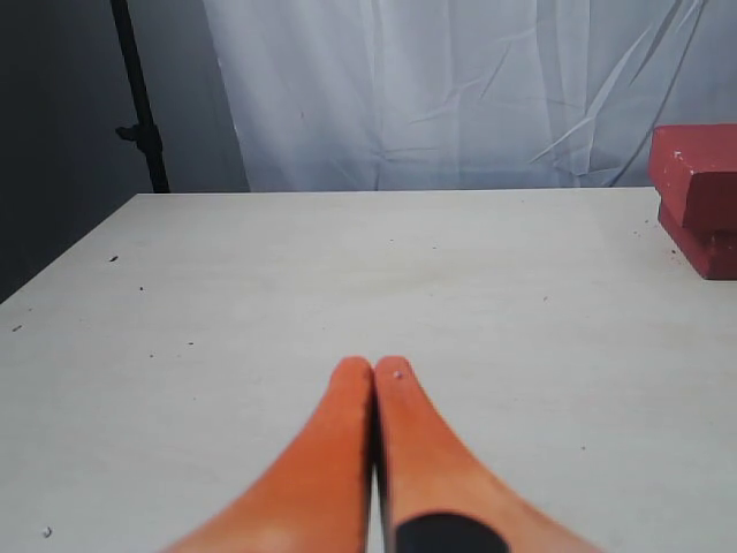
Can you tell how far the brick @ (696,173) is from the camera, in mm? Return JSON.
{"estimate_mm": 449}

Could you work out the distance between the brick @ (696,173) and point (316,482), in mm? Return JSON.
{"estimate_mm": 469}

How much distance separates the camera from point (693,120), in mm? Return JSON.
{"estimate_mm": 652}

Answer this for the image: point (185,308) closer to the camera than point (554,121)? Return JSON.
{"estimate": true}

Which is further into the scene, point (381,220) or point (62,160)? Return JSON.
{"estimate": "point (62,160)"}

